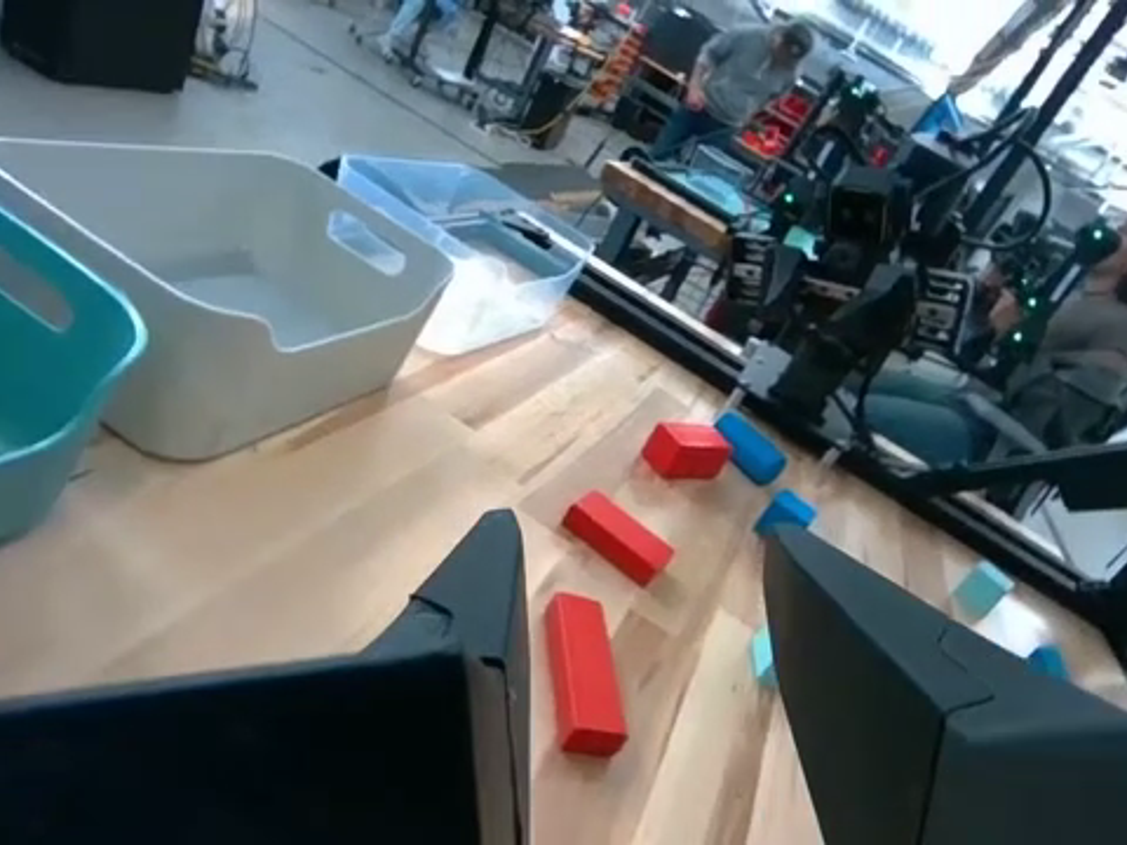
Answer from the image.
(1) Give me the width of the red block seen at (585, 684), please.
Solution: 26 mm
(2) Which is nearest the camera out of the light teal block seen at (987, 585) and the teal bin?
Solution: the teal bin
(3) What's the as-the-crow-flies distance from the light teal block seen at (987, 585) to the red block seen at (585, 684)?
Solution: 426 mm
